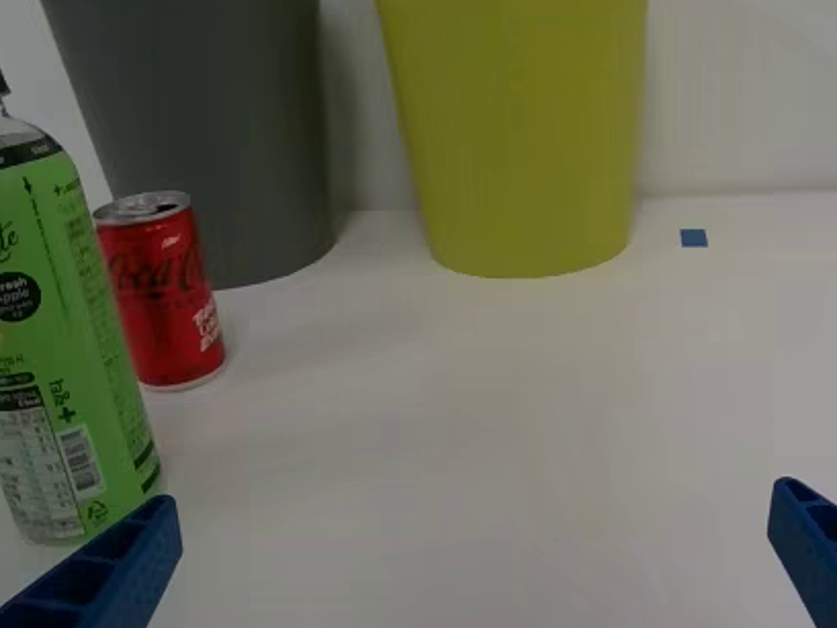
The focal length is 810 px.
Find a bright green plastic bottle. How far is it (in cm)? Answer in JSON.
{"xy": [48, 338], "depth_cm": 30.7}
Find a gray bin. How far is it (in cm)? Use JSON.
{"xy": [203, 113], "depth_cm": 53.9}
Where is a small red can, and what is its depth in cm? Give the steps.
Position in the image: (160, 293)
Opposite edges: (138, 194), (185, 387)
Size in the image = sqrt((185 - 138)^2 + (387 - 194)^2) = 199 px
Physical size: about 11.2 cm
Depth = focal length * physical size / size in the image = 810 * 11.2 / 199 = 45.6 cm
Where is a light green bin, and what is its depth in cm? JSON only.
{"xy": [520, 97], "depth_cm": 50.7}
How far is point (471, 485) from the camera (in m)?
0.358
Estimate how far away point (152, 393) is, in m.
0.456
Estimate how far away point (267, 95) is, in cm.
55.5
